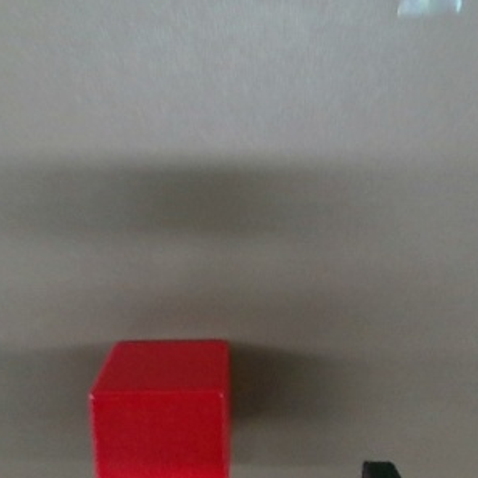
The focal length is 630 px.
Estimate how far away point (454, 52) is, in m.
0.241
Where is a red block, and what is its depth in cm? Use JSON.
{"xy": [158, 399], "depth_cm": 22.4}
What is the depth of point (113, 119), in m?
0.249
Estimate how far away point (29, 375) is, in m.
0.273
